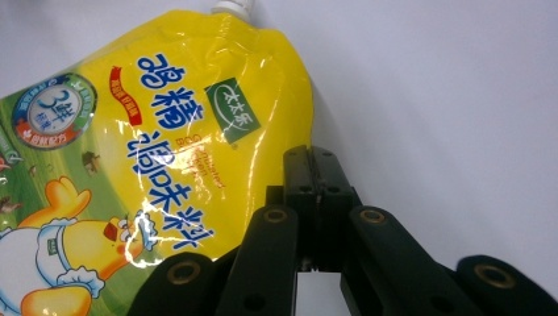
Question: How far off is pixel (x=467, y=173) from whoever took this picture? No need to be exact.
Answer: 18cm

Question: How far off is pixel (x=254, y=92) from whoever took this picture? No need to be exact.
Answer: 14cm

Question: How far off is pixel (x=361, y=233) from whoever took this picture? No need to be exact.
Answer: 7cm

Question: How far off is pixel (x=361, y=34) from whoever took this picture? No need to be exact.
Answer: 20cm

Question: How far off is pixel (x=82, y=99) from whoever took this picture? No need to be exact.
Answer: 14cm

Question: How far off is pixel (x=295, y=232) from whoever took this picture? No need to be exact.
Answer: 7cm

